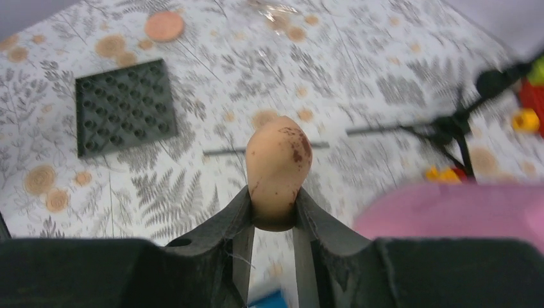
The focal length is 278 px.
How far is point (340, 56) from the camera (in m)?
0.419
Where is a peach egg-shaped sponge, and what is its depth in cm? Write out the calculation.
Location: (277, 163)
Opposite edges: (247, 173), (308, 173)
Span in pixels = 308 - 247 = 61 px
Physical span: about 2.6 cm
Depth = focal length * physical span / span in pixels = 278 * 2.6 / 61 = 11.8 cm
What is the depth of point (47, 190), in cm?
35.1
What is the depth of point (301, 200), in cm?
11.7
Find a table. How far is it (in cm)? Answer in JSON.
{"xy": [193, 180], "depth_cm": 35.4}
